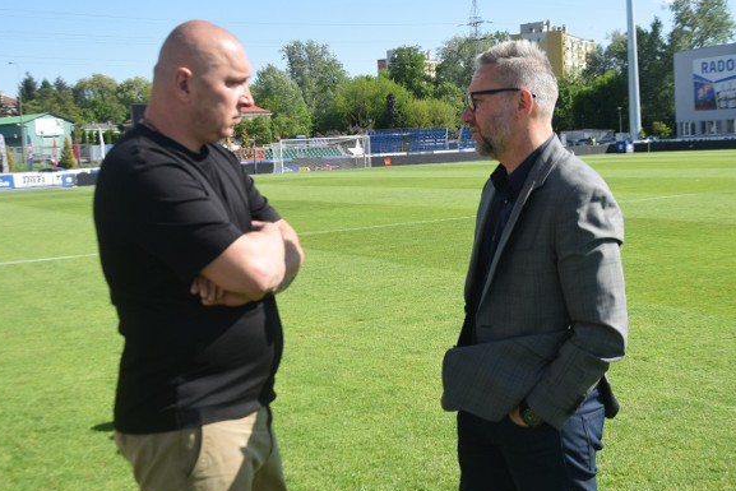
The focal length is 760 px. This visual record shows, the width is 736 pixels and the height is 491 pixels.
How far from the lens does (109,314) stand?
8.86 m

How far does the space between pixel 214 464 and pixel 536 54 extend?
169 centimetres

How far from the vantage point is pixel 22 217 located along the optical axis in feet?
77.1

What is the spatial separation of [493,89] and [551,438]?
1.15 metres

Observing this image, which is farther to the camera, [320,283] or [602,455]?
[320,283]

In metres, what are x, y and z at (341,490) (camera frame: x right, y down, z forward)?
(-0.14, 1.28, 4.07)

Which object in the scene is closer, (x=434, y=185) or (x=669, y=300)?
(x=669, y=300)

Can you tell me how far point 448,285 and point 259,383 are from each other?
690 cm

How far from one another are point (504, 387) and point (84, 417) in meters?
4.02

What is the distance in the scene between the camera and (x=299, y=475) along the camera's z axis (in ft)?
14.1

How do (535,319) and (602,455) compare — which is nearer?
(535,319)

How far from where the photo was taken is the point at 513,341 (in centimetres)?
245

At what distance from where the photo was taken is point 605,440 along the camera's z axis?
4437 mm

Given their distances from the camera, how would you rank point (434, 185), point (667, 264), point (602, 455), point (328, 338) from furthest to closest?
point (434, 185), point (667, 264), point (328, 338), point (602, 455)

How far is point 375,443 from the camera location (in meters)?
4.64

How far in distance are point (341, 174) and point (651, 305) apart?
35410mm

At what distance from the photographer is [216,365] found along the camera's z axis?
2277 millimetres

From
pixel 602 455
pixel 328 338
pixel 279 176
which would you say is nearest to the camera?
pixel 602 455

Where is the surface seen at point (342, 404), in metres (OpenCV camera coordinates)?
(-0.17, 1.10, 5.35)

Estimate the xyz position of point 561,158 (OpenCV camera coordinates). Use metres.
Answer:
(0.63, -0.28, 2.44)

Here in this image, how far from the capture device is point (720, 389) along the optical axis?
201 inches

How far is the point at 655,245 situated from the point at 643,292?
329 cm

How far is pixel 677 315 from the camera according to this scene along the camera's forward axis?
7073 millimetres
